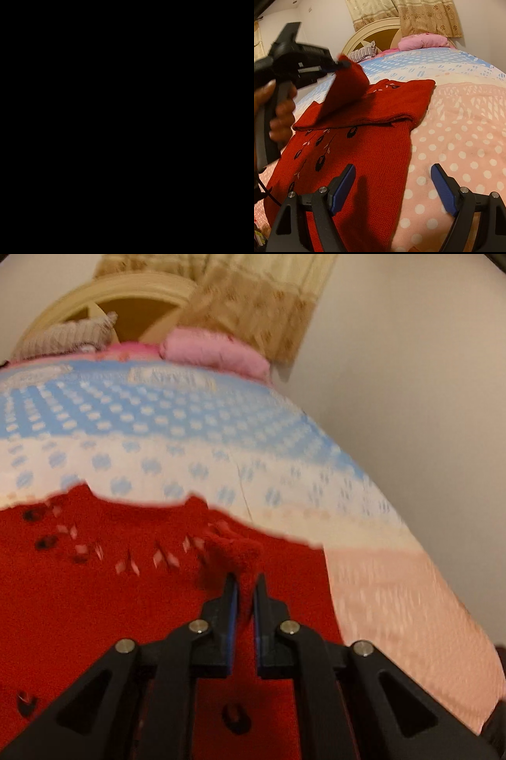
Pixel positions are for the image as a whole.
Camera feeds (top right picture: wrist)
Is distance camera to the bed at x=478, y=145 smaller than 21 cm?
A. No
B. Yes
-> B
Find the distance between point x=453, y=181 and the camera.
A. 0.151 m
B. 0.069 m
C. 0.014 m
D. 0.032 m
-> B
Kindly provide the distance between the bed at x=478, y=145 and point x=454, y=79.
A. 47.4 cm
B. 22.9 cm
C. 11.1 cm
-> B
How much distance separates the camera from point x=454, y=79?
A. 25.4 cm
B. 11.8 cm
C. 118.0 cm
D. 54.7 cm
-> A
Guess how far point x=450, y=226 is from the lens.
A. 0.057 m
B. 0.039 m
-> A
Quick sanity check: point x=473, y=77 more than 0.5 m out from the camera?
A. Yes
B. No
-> B
